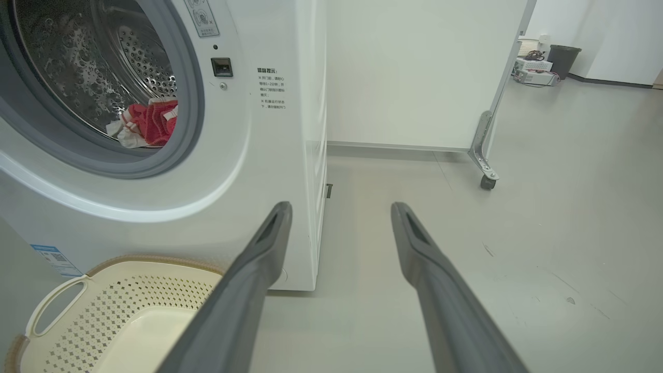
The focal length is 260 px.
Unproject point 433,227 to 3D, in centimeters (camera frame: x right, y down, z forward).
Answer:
(29.2, 12.2, 71.4)

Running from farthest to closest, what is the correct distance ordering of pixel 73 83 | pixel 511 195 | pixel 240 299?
pixel 511 195 → pixel 73 83 → pixel 240 299

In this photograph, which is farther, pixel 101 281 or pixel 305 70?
pixel 101 281

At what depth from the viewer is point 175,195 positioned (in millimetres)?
392

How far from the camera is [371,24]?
72.2 cm

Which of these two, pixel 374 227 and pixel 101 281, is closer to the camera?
pixel 101 281

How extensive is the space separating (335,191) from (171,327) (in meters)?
0.545

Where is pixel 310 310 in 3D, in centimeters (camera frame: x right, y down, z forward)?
(-3.8, 25.4, 51.1)

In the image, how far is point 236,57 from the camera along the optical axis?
271 millimetres

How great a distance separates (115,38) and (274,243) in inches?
29.44

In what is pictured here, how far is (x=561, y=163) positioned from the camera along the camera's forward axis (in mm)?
1027

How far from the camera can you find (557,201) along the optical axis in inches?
32.41

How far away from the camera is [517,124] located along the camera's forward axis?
53.48 inches

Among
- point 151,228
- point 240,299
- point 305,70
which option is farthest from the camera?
point 151,228

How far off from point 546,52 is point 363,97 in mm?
2592

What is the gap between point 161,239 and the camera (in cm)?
42.7

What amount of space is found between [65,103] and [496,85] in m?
1.067

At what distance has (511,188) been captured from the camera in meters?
0.876

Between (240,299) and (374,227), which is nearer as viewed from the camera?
(240,299)

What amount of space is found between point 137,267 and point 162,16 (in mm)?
409

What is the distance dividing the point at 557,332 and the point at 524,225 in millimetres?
322

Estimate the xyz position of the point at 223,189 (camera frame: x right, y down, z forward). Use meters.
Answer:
(-0.151, 0.008, 0.365)

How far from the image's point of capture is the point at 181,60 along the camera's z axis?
274mm
